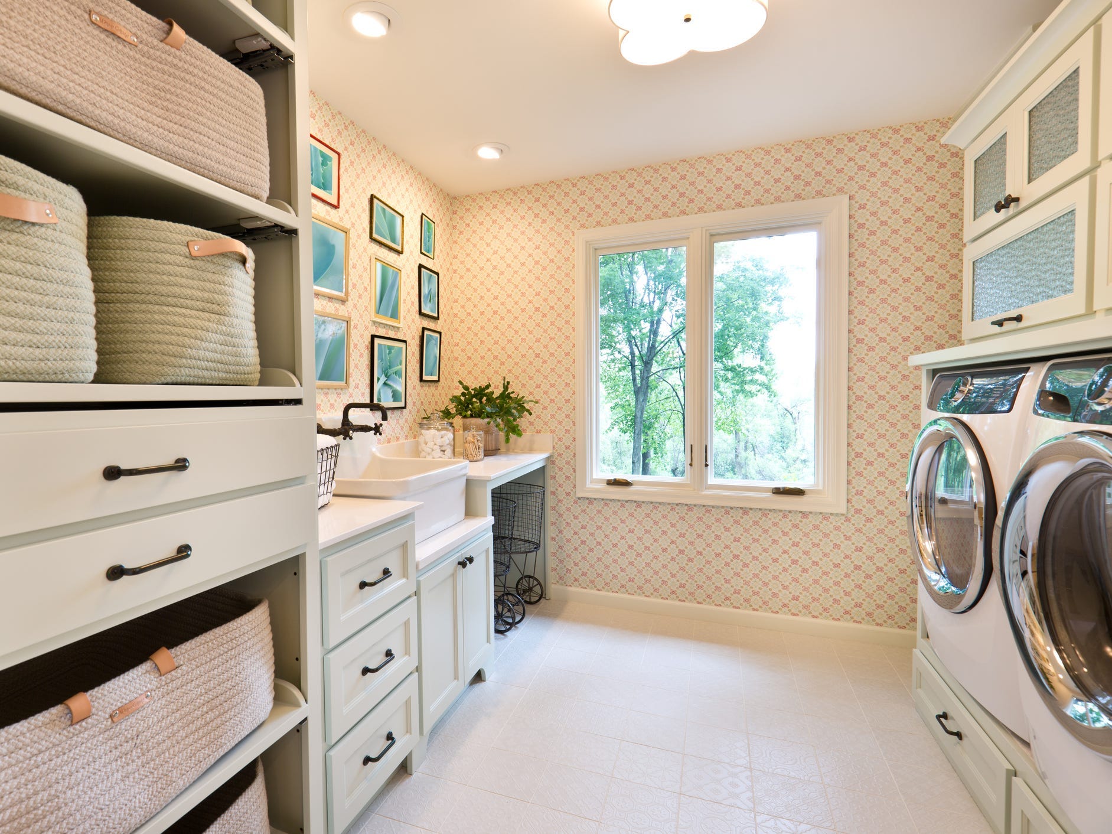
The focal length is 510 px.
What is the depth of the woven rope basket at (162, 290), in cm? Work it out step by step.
Edges: (95, 301), (253, 301)
True size ≈ 28.1 cm
Size in pixels = 253 - 95 = 158 px
Distance = focal length × true size / size in pixels = 510 × 28.1 / 158 = 90.7 cm
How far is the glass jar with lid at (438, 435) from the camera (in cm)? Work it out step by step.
Edges: (435, 416), (435, 458)
True size ≈ 21.0 cm
Size in pixels = 458 - 416 = 42 px
Distance = focal length × true size / size in pixels = 510 × 21.0 / 42 = 255.0 cm
